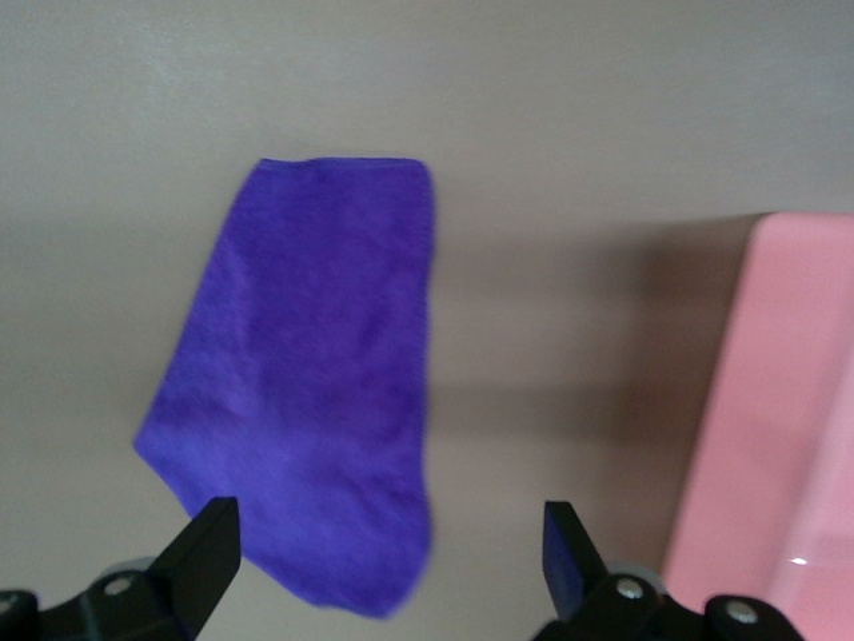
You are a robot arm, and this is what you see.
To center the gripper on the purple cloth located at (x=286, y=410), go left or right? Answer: Left.
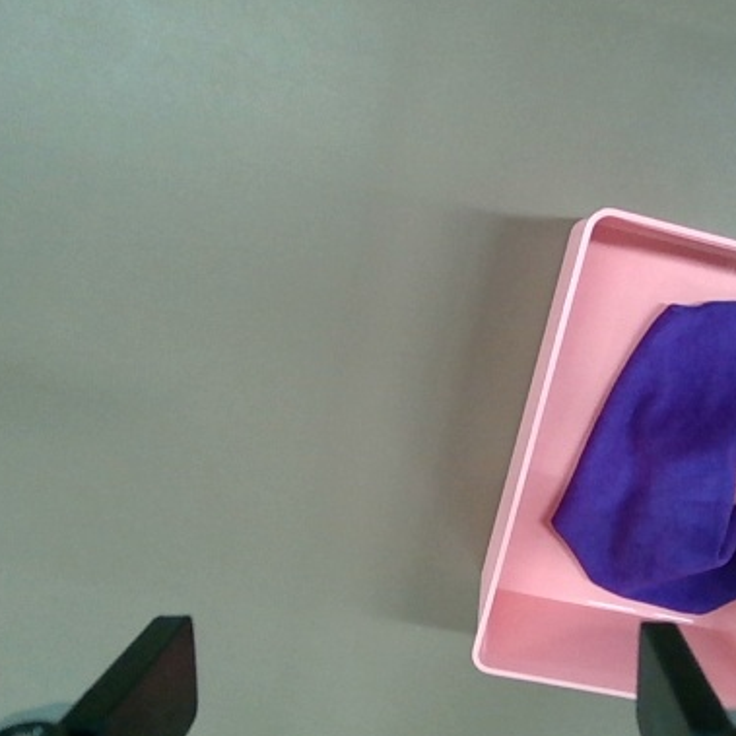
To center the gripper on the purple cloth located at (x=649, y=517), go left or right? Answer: Right.
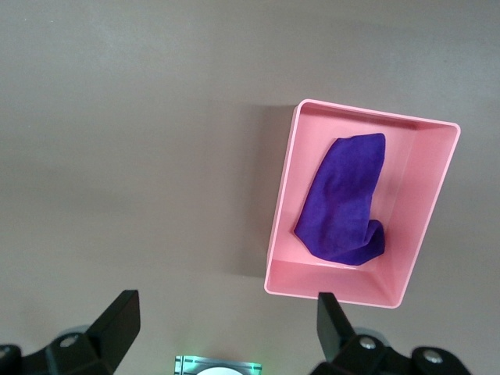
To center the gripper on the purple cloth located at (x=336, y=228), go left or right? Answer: Right.
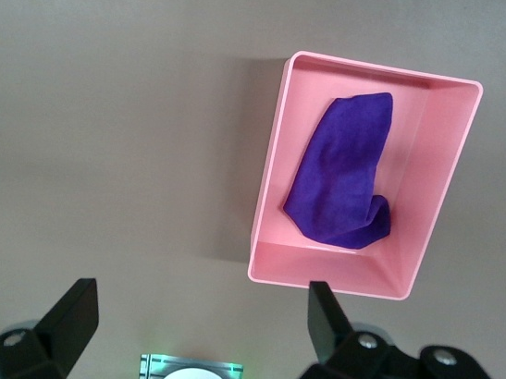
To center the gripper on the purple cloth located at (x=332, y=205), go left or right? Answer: Right.
